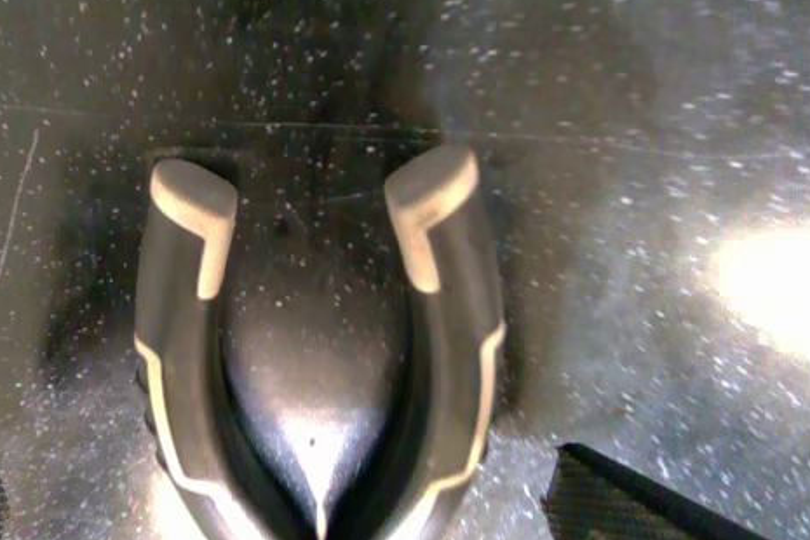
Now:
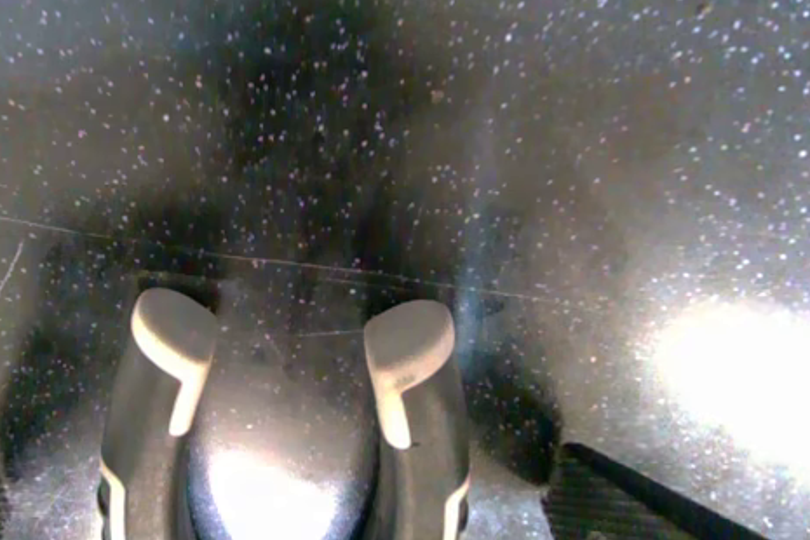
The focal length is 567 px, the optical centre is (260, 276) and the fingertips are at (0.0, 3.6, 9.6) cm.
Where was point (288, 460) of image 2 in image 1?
[320, 336]
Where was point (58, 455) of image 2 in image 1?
[96, 350]
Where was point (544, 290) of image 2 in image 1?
[569, 128]
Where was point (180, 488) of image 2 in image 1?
[214, 360]
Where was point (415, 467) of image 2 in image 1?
[446, 313]
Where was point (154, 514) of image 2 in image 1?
[191, 386]
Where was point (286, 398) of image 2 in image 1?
[313, 270]
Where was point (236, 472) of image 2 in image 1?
[270, 354]
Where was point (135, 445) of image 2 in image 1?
[165, 313]
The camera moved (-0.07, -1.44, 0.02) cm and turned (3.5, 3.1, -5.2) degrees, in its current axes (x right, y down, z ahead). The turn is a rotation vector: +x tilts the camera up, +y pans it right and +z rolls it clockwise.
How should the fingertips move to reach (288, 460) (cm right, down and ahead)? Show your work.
Same point in image 1: (320, 336)
Lens distortion: small
Corrected for the turn = (320, 336) rotated by (-3.5, -3.1, 5.2) degrees = (282, 375)
Shift in y = 375 − 460 = -85 px
Pixels from centre = 375 − 276 = 99 px
Depth = (focal length × move down − pixels from centre × move ahead) ÷ shift = (567 × (-1.44) − 99 × 0.02) ÷ (-85) = (-816.48 − 1.98) ÷ (-85) = -818.46 ÷ (-85) = 9.6 cm
Right of the camera = (x − centre x) × depth ÷ focal length = (288 − 260) × 9.6 ÷ 567 = 0.5 cm
Down from the camera = (y − centre y) × depth ÷ focal length = (460 − 276) × 9.6 ÷ 567 = 3.1 cm
Offset = (right, down, depth) − fingertips = (0.5, 3.1, 9.6) − (0.0, 3.6, 9.6) = (0.5, -0.5, 0.0) cm
Would the fingertips close on that exact spot? yes
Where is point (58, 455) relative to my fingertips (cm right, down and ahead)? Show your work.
Same point in image 1: (96, 350)
Lens distortion: small
Corrected for the turn = (96, 350) rotated by (-3.5, -3.1, 5.2) degrees = (53, 370)
Shift in y = 370 − 455 = -85 px
Pixels from centre = 370 − 276 = 94 px
Depth = (focal length × move down − pixels from centre × move ahead) ÷ shift = (567 × (-1.44) − 94 × 0.02) ÷ (-85) = (-816.48 − 1.88) ÷ (-85) = -818.36 ÷ (-85) = 9.6 cm
Right of the camera = (x − centre x) × depth ÷ focal length = (58 − 260) × 9.6 ÷ 567 = -3.4 cm
Down from the camera = (y − centre y) × depth ÷ focal length = (455 − 276) × 9.6 ÷ 567 = 3.0 cm
Offset = (right, down, depth) − fingertips = (-3.4, 3.0, 9.6) − (0.0, 3.6, 9.6) = (-3.4, -0.6, 0.0) cm
Would the fingertips close on that exact spot? maybe
